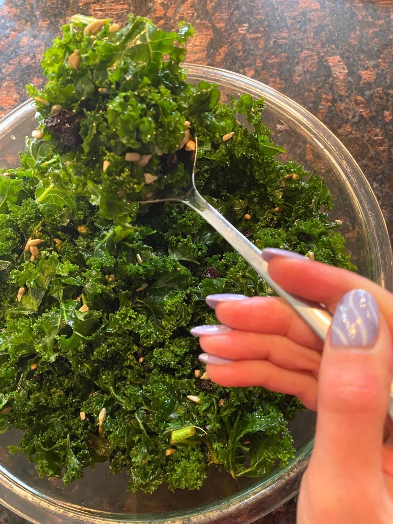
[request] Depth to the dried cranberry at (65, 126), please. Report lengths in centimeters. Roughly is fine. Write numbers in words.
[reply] Twenty-three centimetres.
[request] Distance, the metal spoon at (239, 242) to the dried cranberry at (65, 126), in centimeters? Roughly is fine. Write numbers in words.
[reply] Nine centimetres.
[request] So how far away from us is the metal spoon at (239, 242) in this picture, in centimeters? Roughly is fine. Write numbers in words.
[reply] Twenty-four centimetres.
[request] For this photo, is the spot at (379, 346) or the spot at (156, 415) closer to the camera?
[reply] The spot at (379, 346).
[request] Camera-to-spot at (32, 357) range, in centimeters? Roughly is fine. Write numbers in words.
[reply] Thirty centimetres.
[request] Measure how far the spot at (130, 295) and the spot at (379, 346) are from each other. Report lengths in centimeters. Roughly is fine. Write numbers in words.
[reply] Sixteen centimetres.
